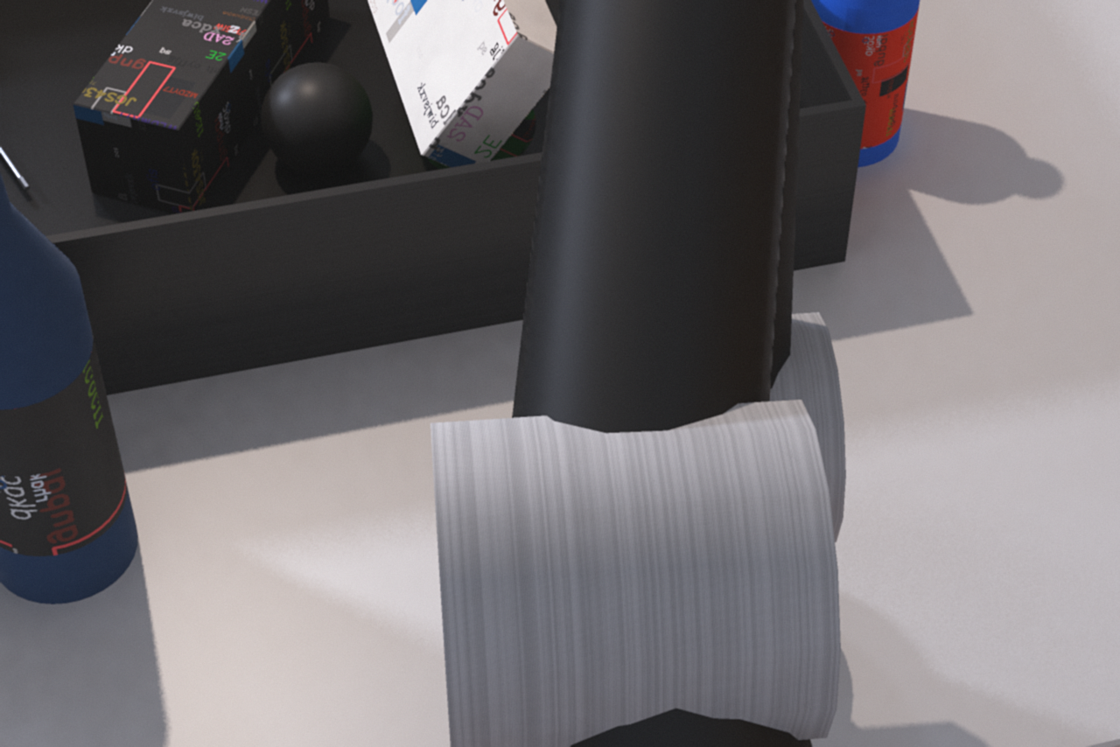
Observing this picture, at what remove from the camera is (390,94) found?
1.385 meters

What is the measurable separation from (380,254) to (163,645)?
0.241m

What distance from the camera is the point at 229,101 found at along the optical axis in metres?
1.315

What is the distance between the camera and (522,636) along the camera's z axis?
0.618m

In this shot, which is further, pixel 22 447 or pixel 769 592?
pixel 22 447

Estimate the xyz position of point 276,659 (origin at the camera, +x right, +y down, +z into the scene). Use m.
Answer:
(-0.142, 0.143, 1.099)

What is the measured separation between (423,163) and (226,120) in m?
0.121

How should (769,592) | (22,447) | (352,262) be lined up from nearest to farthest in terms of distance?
(769,592)
(22,447)
(352,262)

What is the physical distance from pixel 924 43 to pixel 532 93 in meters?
0.343

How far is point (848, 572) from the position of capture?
113.5 centimetres

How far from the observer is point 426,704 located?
3.546ft

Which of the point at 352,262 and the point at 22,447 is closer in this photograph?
the point at 22,447

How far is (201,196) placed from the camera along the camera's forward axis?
1.311 meters

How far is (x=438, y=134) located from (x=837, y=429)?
14.26 inches

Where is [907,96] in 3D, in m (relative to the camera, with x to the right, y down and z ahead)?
(0.219, -0.175, 1.388)

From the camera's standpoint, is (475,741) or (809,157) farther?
(809,157)

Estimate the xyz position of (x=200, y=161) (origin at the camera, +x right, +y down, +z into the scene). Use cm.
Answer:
(-21.2, -12.5, 129.7)

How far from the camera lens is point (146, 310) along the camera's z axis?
1.178m

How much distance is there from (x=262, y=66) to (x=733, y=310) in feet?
2.420

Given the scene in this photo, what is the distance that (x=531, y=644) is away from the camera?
61.8 centimetres

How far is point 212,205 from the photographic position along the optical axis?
4.320 feet

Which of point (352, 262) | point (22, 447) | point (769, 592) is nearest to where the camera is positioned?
point (769, 592)

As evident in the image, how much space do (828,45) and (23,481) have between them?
0.505 m
